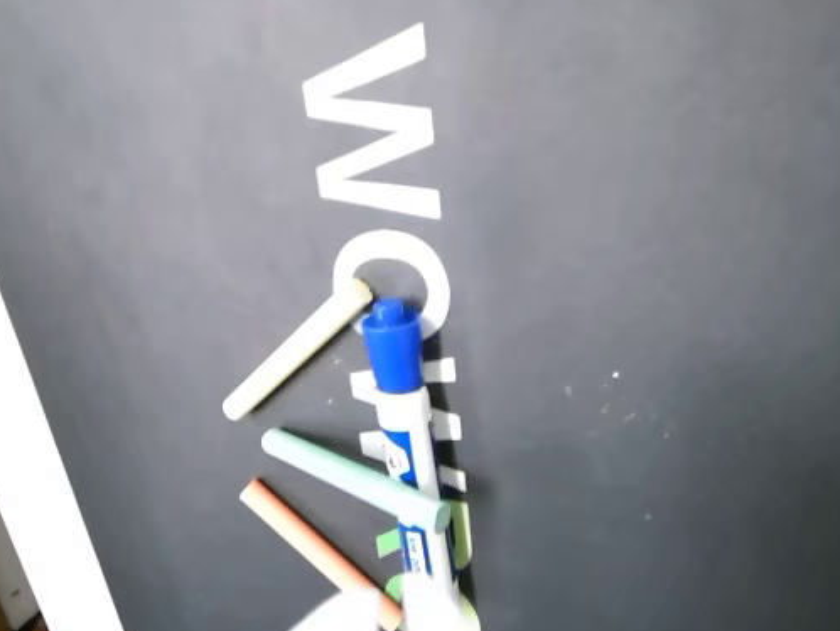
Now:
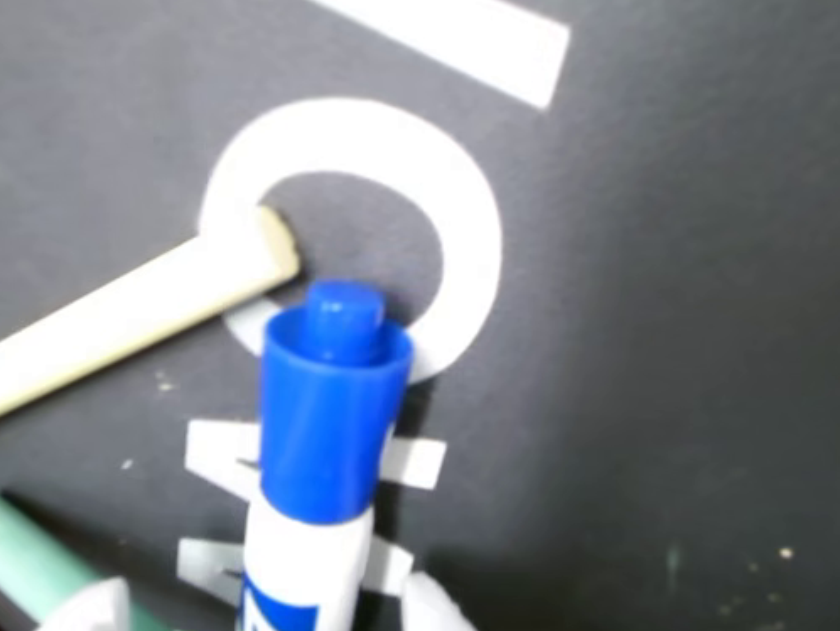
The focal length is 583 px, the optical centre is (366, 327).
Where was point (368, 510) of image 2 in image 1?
[421, 388]
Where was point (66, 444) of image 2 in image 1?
[303, 398]
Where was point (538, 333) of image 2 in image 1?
[471, 301]
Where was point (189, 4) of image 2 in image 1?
[312, 213]
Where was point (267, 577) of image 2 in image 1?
[387, 423]
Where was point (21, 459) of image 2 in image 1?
[286, 410]
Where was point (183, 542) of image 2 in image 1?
[360, 435]
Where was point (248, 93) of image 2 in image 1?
[339, 238]
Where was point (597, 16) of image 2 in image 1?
[447, 183]
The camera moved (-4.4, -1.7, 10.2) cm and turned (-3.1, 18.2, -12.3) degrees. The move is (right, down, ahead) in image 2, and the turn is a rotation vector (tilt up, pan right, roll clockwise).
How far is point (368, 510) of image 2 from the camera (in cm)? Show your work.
Match in image 1: (421, 388)
Lens distortion: small
With the camera's turn undone = (421, 388) rotated by (3.1, -18.2, 12.3) degrees = (224, 348)
Shift in y = 348 - 510 = -162 px
Pixels from centre = 348 - 327 = 21 px
Depth = (focal length × move down - pixels from centre × move ahead) / shift = (583 × (-1.7) - 21 × 10.2) / (-162) = (-991.1 - 214.2) / (-162) = -1205.3 / (-162) = 7.4 cm
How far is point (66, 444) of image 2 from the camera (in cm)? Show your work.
Match in image 1: (303, 398)
Lens distortion: small
With the camera's turn undone = (303, 398) rotated by (3.1, -18.2, 12.3) degrees = (92, 334)
Shift in y = 334 - 444 = -110 px
Pixels from centre = 334 - 327 = 7 px
Depth = (focal length × move down - pixels from centre × move ahead) / shift = (583 × (-1.7) - 7 × 10.2) / (-110) = (-991.1 - 71.4) / (-110) = -1062.5 / (-110) = 9.7 cm
